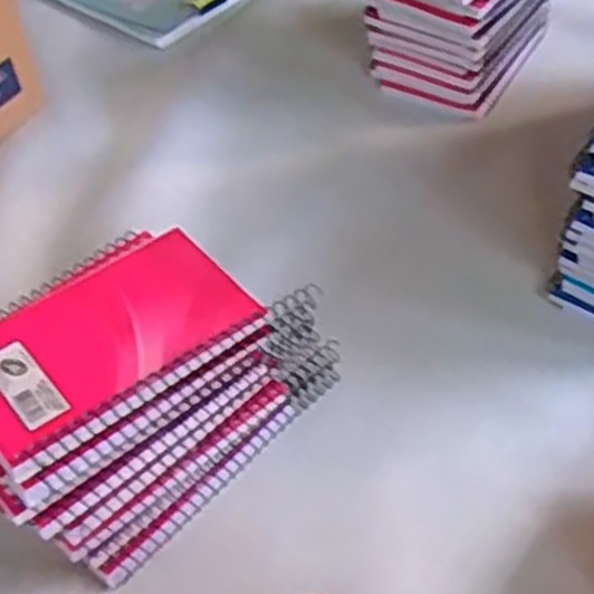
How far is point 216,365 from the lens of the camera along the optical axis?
1.332 feet

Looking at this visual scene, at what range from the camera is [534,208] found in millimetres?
576

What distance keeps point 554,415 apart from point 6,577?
0.949ft

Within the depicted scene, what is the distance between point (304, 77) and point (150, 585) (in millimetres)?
415

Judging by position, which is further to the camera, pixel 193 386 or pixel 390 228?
pixel 390 228

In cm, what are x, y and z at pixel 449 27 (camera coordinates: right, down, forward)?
(10.5, -18.5, 60.7)

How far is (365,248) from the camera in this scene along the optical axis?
1.820 feet

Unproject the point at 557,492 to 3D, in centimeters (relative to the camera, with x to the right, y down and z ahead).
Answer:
(13.1, 9.8, 43.1)

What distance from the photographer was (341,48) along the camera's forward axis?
70.0cm

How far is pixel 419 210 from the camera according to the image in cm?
57.6

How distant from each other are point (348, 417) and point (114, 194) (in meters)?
0.240

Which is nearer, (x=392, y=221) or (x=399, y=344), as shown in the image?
(x=399, y=344)

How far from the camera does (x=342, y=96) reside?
665mm

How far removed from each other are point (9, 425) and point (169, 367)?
0.232 ft

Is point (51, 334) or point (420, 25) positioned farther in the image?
point (420, 25)

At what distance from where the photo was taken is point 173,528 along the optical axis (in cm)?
43.1

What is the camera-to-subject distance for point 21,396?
387 mm

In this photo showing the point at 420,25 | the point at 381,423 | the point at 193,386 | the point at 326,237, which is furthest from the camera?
the point at 420,25

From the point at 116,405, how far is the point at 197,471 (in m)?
0.072

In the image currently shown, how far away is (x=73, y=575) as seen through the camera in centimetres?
41.8

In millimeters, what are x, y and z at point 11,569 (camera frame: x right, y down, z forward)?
(-136, 131, 422)

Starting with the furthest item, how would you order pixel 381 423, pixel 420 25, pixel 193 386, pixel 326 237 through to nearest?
pixel 420 25 → pixel 326 237 → pixel 381 423 → pixel 193 386

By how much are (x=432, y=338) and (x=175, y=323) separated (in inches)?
6.59
